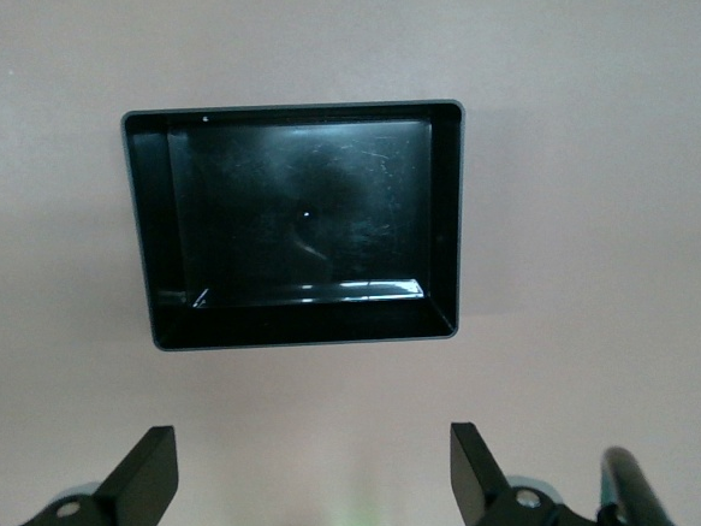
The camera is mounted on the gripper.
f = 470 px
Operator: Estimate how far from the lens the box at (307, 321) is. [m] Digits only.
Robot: 0.54
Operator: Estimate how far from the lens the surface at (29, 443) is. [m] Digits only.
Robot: 0.63
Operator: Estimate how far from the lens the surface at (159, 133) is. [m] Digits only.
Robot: 0.50
